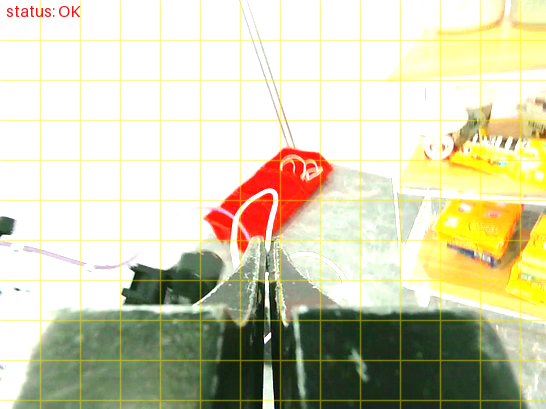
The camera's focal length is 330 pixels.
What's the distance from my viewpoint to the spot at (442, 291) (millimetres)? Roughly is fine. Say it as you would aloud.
Six hundred two millimetres.
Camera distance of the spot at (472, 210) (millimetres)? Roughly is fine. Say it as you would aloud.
Five hundred seventy-seven millimetres.
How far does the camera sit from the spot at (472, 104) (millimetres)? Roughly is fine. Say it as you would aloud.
Four hundred sixty-seven millimetres.
